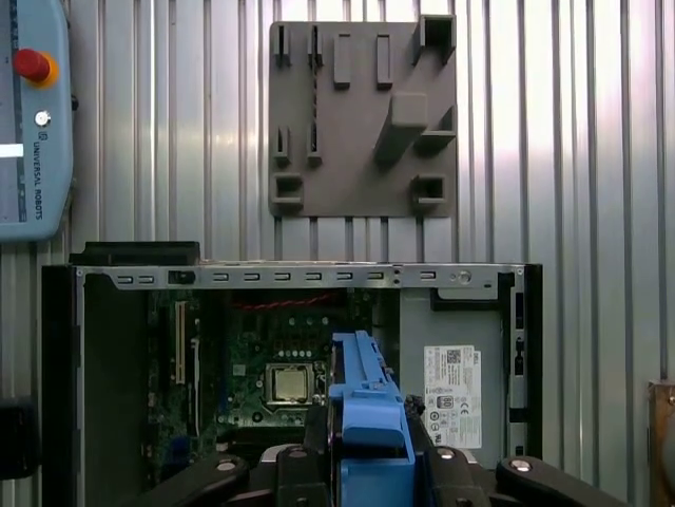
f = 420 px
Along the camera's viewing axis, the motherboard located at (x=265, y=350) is 0.448m out.
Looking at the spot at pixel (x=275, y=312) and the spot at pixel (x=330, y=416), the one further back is the spot at pixel (x=275, y=312).
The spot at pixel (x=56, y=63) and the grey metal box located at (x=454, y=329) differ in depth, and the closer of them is the grey metal box located at (x=454, y=329).
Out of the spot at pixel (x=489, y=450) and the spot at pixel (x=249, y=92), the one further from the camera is the spot at pixel (x=249, y=92).
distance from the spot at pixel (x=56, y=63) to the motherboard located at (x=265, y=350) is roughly 0.364m
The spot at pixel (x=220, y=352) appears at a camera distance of 0.434m.
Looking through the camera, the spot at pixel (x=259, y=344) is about 0.449m away.
